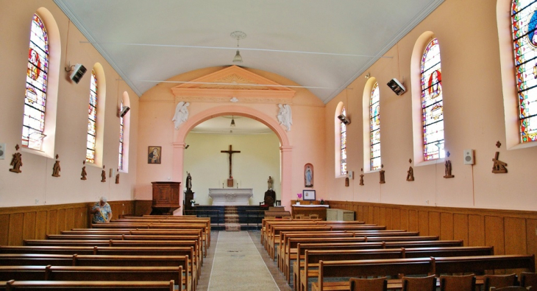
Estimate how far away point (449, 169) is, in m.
7.523
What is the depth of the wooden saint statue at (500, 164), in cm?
619.5
